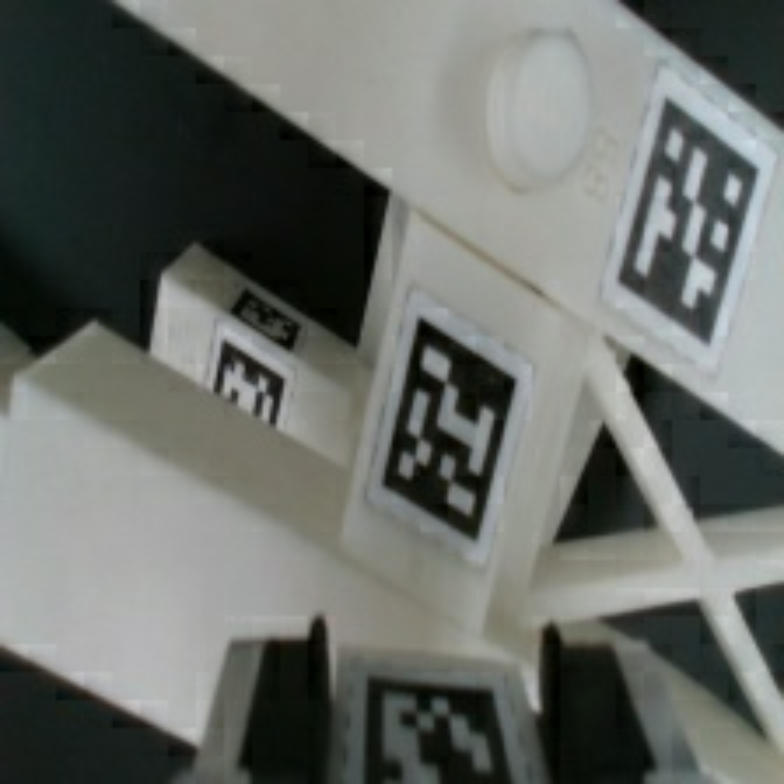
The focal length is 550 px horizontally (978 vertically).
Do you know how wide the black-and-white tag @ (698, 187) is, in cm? 2.7
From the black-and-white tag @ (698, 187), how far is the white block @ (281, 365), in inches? 4.7
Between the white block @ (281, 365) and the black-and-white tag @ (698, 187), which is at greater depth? white block
